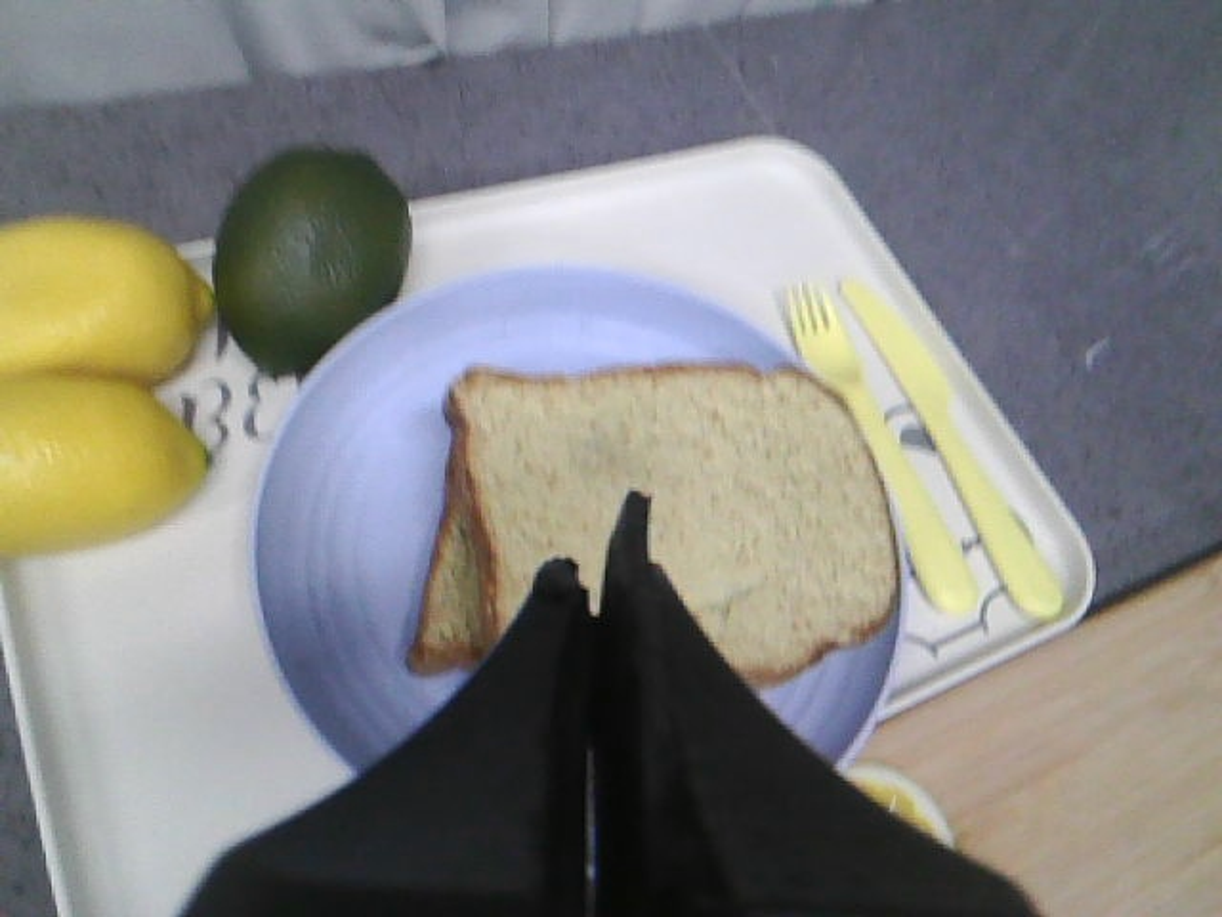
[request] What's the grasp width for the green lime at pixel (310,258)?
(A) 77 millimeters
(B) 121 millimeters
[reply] A
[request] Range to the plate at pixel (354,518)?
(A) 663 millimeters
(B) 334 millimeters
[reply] B
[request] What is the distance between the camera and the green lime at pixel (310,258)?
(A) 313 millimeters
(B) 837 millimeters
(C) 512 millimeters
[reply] A
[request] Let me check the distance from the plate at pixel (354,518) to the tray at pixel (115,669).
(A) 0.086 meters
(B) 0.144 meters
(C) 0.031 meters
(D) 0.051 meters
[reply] A
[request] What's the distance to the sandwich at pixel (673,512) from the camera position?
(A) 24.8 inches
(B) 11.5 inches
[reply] B
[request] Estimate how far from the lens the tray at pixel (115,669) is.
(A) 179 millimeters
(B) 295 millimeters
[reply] B
